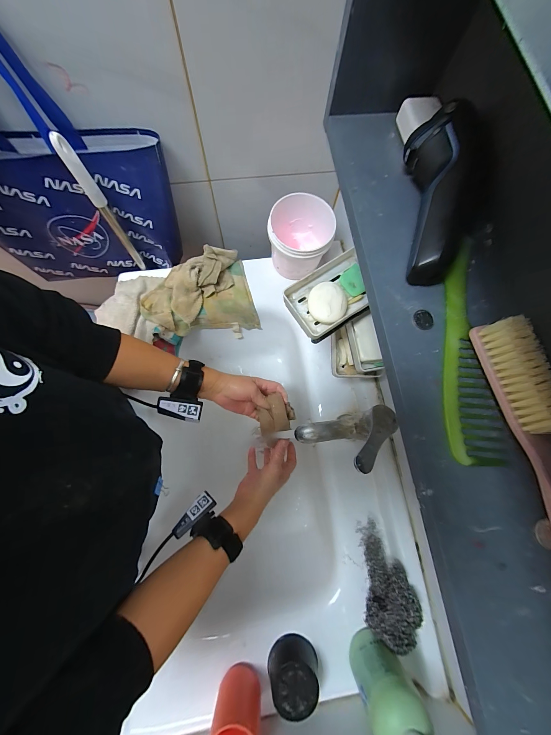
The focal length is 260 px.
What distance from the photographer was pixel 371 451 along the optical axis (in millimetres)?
318

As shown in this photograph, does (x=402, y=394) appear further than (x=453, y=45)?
No

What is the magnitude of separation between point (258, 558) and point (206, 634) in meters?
0.134

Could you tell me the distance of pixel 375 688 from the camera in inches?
13.48

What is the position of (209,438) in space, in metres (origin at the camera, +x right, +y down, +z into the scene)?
(-0.159, 0.170, 0.619)

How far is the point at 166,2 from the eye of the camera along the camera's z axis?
0.277 meters

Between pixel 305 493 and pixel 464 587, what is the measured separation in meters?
0.406

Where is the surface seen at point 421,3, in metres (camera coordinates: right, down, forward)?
(0.122, -0.305, 0.217)

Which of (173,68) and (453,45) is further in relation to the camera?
(173,68)

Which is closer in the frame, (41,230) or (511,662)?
(511,662)

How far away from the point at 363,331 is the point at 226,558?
14.59 inches

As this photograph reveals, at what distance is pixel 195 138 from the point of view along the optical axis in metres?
0.418

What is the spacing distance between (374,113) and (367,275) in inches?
7.88

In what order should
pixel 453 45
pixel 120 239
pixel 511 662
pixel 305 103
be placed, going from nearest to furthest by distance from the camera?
1. pixel 511 662
2. pixel 453 45
3. pixel 305 103
4. pixel 120 239

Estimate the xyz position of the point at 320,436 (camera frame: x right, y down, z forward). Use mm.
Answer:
(69, 106, 400)

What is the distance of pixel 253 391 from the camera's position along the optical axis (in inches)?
17.98

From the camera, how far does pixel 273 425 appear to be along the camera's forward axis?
474 mm

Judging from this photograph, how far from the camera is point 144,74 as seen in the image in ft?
1.101

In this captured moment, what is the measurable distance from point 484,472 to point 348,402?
0.342m

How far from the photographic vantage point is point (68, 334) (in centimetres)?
29.0

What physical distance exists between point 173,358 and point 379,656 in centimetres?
53.9

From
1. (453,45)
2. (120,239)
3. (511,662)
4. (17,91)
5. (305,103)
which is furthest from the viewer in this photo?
(120,239)

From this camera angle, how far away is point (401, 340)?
0.224 m
